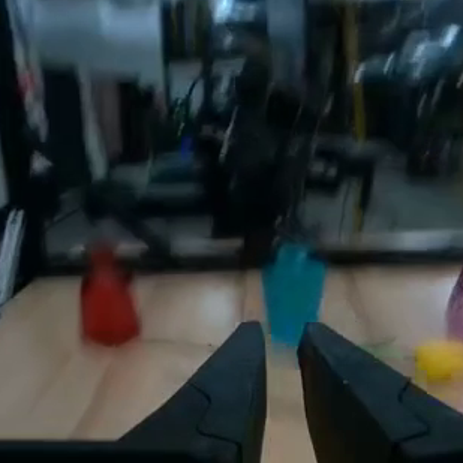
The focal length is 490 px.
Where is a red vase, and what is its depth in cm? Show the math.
Position in the image: (110, 316)
Endpoints: (110, 247), (110, 345)
Size in pixels = 345 − 247 = 98 px
Actual size ≈ 10.7 cm
Distance from the camera = focal length × actual size / size in pixels = 490 × 10.7 / 98 = 53.5 cm
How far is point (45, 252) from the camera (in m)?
0.78
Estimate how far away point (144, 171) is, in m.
1.31
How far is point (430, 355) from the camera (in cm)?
44.2
